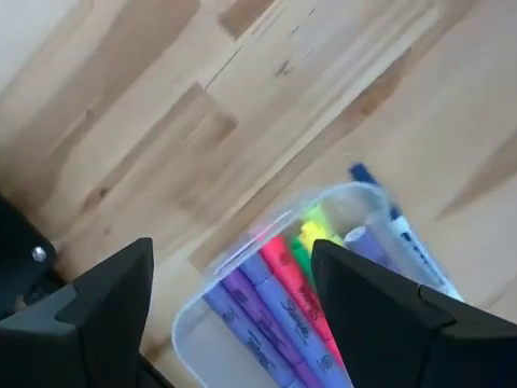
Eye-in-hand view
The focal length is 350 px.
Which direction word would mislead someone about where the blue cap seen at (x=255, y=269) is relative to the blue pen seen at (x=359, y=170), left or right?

Right.

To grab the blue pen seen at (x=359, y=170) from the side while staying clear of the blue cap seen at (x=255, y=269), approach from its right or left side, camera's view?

Right.

